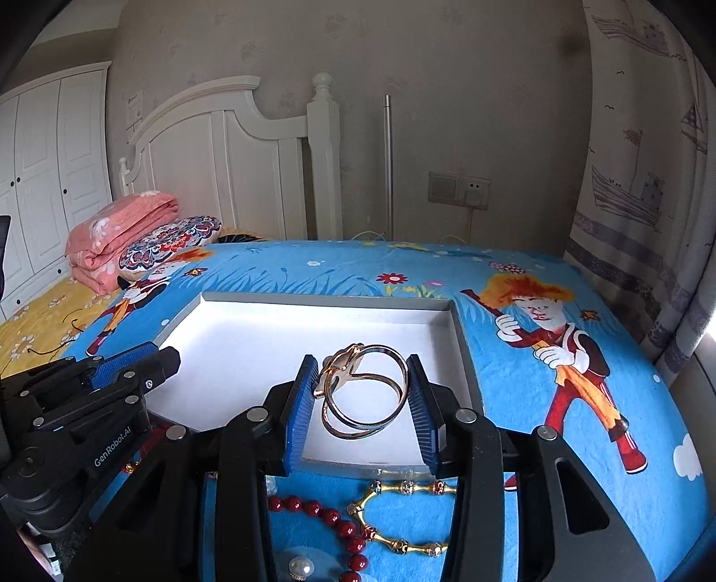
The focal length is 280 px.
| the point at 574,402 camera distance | 0.177 metres |
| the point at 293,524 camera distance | 0.120 metres |
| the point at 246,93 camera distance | 0.699 metres |
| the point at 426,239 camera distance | 0.800 metres |
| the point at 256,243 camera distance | 0.499 metres |
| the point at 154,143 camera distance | 0.930 metres |
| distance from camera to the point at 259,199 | 0.885 metres |
